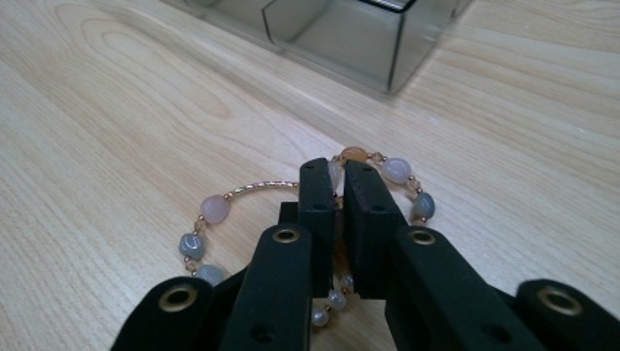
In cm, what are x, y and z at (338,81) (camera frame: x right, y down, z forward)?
(1.3, -4.3, 14.4)

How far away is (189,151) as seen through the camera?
0.432 ft

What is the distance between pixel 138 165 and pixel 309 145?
71 mm

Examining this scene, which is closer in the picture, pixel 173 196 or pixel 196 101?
pixel 173 196

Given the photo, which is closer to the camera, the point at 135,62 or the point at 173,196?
the point at 173,196

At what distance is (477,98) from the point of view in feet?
0.437

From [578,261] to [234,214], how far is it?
0.113 meters

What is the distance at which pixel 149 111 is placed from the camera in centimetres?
14.5

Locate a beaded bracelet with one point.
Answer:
[212, 209]

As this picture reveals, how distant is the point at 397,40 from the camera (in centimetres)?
10.5

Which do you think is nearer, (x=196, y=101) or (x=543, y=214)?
(x=543, y=214)

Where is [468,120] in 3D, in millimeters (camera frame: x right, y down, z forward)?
(64, -22, 128)

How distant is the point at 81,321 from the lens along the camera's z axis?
101mm

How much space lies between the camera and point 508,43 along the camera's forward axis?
14.8 cm

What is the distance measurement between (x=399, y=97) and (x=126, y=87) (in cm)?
13.0

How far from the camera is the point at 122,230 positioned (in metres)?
0.116

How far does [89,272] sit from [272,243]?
8.2cm

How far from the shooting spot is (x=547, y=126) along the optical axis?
0.406 ft
